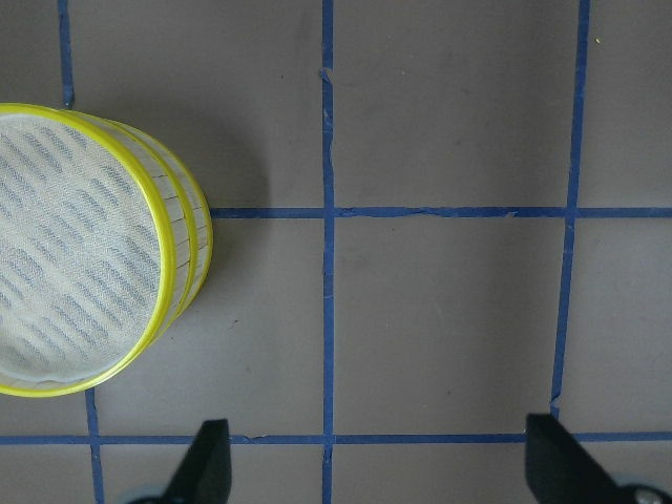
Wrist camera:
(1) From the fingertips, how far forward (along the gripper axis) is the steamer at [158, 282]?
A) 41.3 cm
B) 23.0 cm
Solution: B) 23.0 cm
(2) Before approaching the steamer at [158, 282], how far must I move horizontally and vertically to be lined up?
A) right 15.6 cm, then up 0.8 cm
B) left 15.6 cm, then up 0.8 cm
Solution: B) left 15.6 cm, then up 0.8 cm
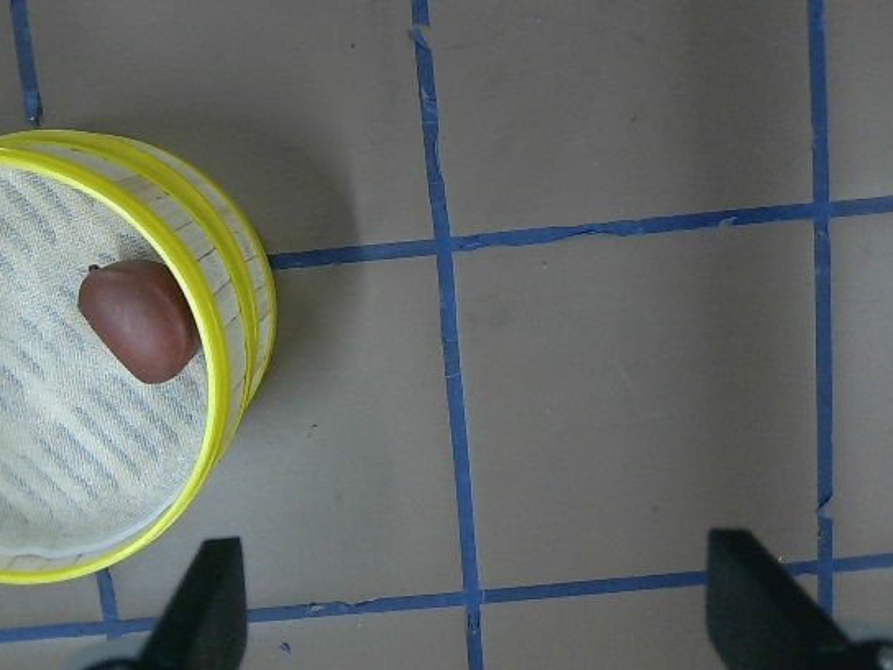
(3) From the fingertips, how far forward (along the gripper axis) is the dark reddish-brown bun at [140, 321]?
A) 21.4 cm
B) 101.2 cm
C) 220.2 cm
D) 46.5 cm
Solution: A) 21.4 cm
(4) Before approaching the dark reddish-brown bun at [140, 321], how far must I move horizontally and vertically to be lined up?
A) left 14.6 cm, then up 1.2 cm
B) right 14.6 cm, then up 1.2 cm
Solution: A) left 14.6 cm, then up 1.2 cm
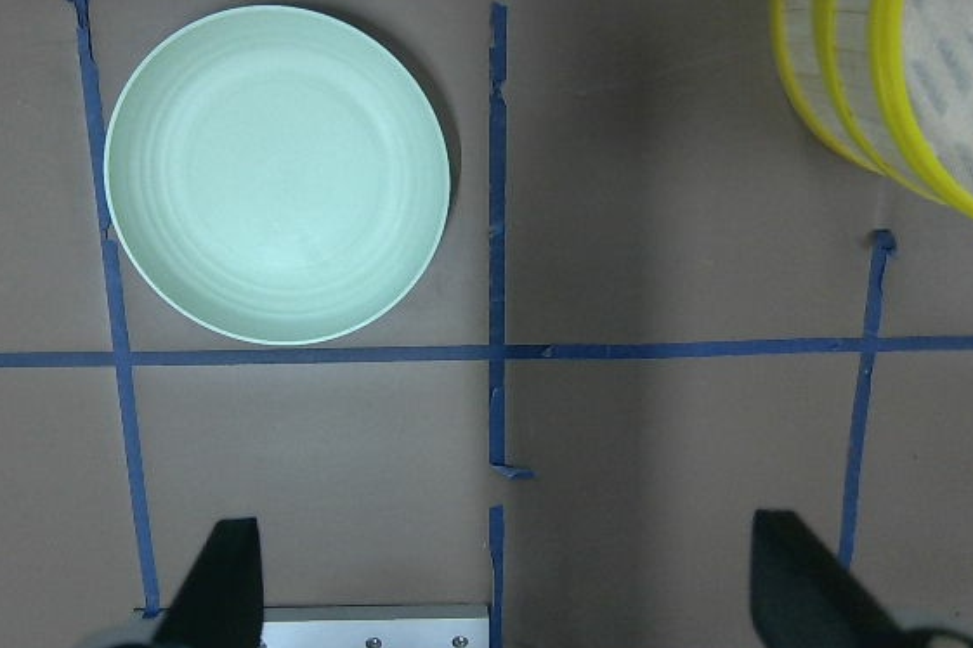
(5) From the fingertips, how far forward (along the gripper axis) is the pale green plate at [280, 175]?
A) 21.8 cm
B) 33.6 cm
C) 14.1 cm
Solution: B) 33.6 cm
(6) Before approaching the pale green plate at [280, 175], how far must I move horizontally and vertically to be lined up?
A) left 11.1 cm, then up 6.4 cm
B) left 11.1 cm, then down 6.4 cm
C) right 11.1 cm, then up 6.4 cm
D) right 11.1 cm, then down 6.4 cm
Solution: A) left 11.1 cm, then up 6.4 cm
